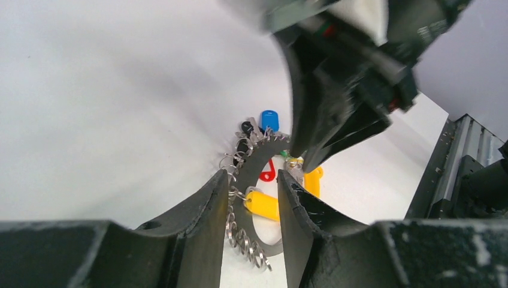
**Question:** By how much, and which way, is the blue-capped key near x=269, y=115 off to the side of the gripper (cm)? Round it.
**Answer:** right by 2

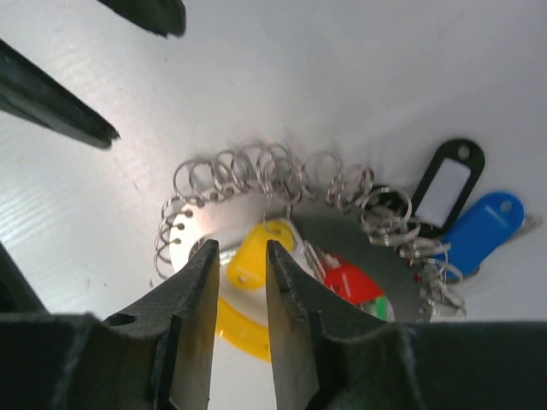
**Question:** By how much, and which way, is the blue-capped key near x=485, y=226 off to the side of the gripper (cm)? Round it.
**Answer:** right by 11

